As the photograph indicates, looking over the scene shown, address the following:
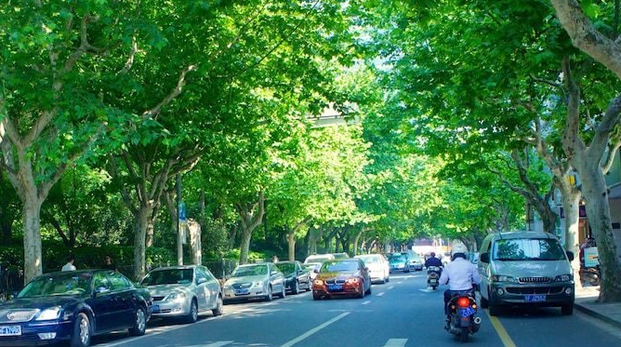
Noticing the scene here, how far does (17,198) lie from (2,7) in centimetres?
1263

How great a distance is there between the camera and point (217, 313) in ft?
76.0

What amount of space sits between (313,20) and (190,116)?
15.3ft

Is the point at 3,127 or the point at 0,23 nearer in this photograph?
the point at 0,23

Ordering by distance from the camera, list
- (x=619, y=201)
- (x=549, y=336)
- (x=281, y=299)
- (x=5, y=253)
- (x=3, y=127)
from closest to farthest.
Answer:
(x=549, y=336) → (x=3, y=127) → (x=5, y=253) → (x=281, y=299) → (x=619, y=201)

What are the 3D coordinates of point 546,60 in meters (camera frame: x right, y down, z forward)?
(4.54, -2.18, 16.02)

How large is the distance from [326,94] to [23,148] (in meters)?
7.36

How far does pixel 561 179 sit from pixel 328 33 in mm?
10741

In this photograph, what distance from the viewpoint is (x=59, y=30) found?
16767mm

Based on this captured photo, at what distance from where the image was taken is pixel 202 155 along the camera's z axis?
89.7ft

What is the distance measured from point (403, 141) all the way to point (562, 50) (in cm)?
1626

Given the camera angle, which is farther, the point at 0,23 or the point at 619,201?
the point at 619,201

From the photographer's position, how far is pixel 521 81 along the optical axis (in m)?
17.8

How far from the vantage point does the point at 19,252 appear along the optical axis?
79.5 ft

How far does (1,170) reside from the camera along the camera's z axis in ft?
86.0

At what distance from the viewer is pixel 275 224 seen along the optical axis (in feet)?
157

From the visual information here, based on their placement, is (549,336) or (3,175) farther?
(3,175)

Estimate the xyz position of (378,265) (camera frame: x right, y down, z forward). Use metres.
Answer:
(3.44, 4.64, 41.82)

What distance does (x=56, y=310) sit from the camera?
1450cm

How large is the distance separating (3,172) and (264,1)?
11.3 meters

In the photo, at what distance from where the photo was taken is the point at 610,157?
25.2m

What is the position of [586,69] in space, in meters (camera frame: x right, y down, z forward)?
(6.31, -2.38, 19.00)

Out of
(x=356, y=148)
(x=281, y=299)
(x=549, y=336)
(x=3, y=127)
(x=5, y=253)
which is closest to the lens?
(x=549, y=336)
